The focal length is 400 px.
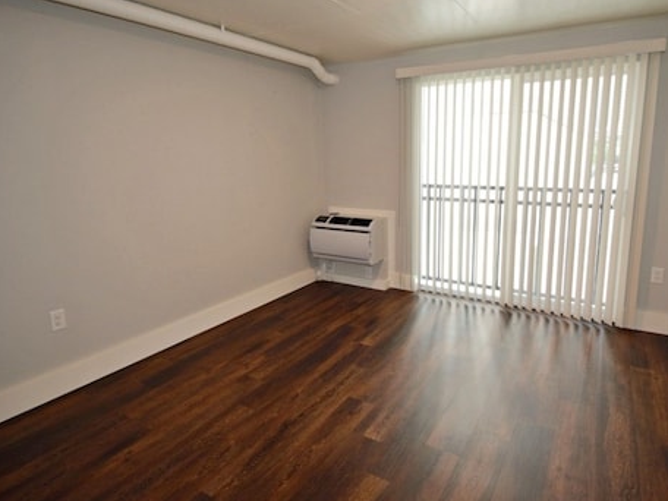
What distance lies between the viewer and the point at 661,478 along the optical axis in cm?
169

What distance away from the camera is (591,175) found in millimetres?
2978

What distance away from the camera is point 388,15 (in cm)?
261

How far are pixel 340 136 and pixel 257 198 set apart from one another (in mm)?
1196

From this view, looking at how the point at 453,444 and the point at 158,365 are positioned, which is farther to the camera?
the point at 158,365

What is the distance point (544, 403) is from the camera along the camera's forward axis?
7.37 ft

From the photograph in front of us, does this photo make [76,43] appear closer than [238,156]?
Yes

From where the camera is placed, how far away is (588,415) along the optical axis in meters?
2.12

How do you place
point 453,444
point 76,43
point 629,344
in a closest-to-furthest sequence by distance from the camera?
1. point 453,444
2. point 76,43
3. point 629,344

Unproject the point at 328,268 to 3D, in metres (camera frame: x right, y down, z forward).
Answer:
(-0.04, 0.19, 4.49)

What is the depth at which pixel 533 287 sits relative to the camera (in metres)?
3.40

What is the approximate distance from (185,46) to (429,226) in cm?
257

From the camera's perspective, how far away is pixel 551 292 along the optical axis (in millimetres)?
3320

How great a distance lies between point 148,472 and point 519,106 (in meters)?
3.45

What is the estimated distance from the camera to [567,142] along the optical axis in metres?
2.99

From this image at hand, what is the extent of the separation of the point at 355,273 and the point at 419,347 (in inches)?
60.1

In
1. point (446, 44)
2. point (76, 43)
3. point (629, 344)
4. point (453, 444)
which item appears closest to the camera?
point (453, 444)

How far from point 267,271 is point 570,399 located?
2662 mm

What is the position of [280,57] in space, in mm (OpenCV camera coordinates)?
(-450, -1661, 3395)

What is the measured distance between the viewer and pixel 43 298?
2.41 meters

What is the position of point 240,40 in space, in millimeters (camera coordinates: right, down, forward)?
(-693, -1590, 2992)

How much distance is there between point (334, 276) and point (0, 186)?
2.94 metres
